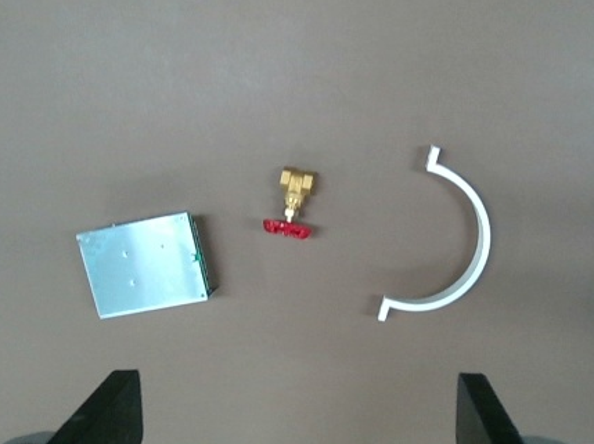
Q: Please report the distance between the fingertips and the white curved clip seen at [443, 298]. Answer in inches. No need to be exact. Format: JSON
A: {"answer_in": 17}
